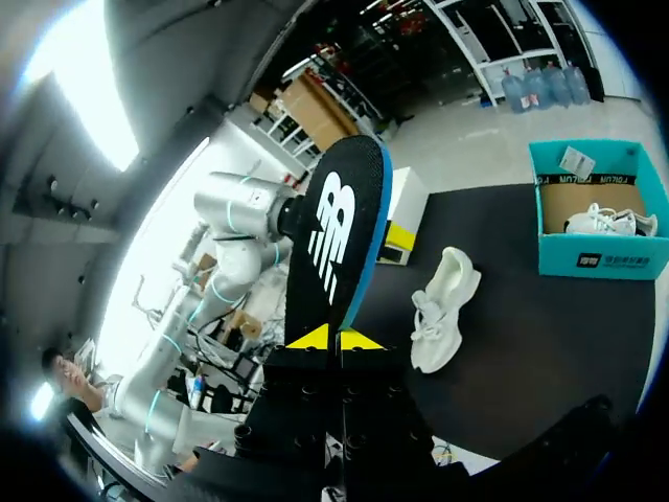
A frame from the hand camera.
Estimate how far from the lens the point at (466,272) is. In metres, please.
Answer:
Its depth is about 0.430 metres.
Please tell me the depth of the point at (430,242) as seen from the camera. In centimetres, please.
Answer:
Approximately 64.7 centimetres.
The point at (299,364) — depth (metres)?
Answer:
The point at (299,364) sits about 0.077 metres away.
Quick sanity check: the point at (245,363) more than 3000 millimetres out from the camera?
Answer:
Nope
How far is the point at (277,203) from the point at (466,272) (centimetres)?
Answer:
roughly 41.2 centimetres
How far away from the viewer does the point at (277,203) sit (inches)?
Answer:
Around 12.3 inches.
